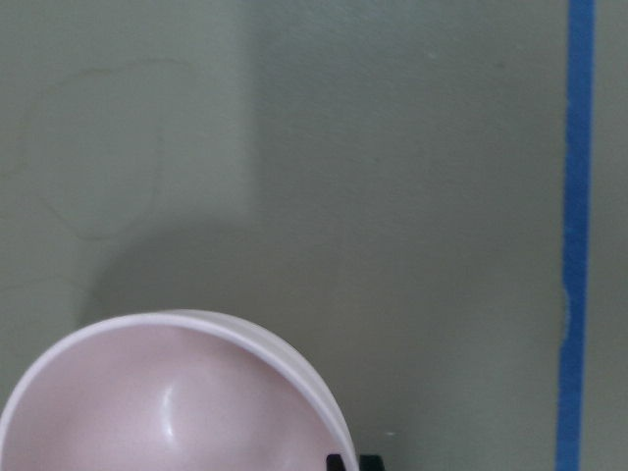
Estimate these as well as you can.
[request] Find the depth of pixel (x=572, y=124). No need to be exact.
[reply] Roughly 20 cm.
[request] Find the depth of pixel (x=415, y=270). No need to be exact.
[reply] Roughly 21 cm.
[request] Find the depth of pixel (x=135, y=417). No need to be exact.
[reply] Roughly 19 cm.
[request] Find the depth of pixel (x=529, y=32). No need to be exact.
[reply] Roughly 20 cm.
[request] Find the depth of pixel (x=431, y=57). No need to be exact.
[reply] Roughly 20 cm.
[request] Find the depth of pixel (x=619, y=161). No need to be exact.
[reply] Roughly 20 cm.
